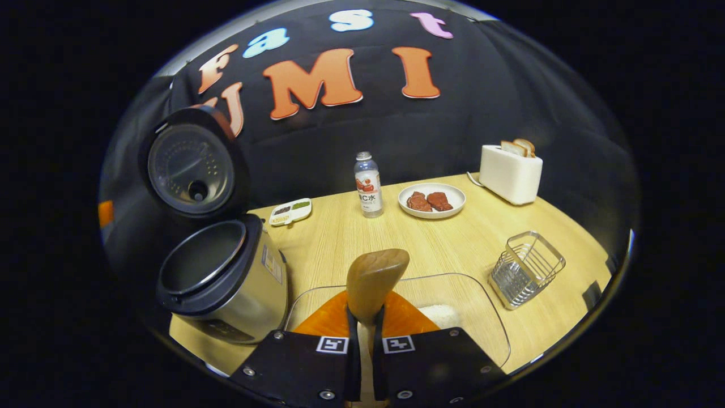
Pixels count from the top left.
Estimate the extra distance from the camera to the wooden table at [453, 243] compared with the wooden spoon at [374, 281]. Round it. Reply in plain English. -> The wooden table at [453, 243] sits 0.26 m further back.
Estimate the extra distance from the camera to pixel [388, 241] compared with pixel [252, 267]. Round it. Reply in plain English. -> Pixel [388, 241] sits 0.22 m further back.
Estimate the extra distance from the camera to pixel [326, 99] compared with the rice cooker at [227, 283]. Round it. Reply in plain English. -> Pixel [326, 99] sits 0.40 m further back.
